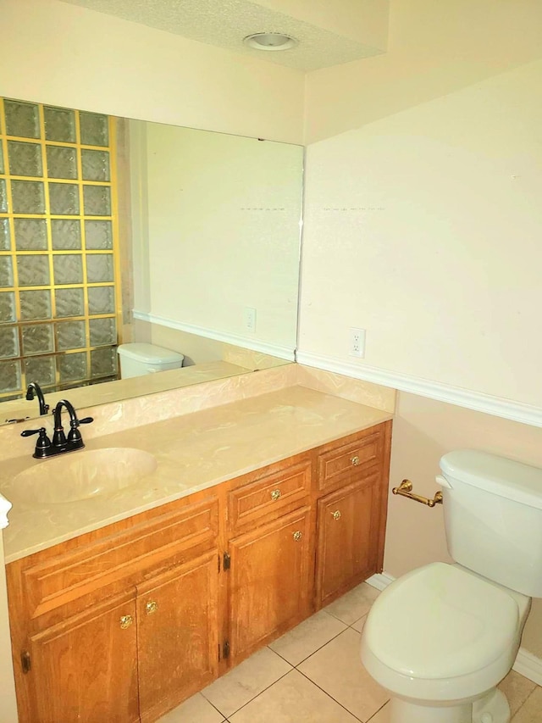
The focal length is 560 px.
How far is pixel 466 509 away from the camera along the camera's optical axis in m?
1.83

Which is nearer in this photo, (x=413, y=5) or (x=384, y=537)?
(x=413, y=5)

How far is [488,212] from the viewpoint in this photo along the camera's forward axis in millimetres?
1853

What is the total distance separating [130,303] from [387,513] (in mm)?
1354

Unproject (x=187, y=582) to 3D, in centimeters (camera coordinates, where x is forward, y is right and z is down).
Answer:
(165, -25, 65)

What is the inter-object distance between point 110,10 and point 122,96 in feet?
0.78

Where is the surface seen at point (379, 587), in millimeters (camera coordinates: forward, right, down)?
(2406, 470, 976)

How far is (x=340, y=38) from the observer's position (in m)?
1.90

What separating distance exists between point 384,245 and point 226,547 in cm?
125

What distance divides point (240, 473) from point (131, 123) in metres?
1.22

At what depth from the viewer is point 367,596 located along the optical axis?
237cm

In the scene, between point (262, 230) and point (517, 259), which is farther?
point (262, 230)

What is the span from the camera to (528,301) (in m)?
1.80

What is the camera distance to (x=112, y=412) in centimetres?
196

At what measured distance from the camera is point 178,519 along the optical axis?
5.20 ft

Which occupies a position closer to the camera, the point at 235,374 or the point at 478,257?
the point at 478,257

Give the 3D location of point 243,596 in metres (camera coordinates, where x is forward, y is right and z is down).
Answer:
(1.84, -0.09, 0.77)

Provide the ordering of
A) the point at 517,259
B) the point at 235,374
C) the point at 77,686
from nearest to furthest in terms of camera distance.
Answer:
the point at 77,686 → the point at 517,259 → the point at 235,374

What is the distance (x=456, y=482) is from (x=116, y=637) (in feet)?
3.74

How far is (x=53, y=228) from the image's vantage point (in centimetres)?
177

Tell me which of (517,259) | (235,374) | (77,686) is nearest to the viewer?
(77,686)

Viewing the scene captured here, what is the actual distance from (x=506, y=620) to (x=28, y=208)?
1.87 m

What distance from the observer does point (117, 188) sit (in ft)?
6.23
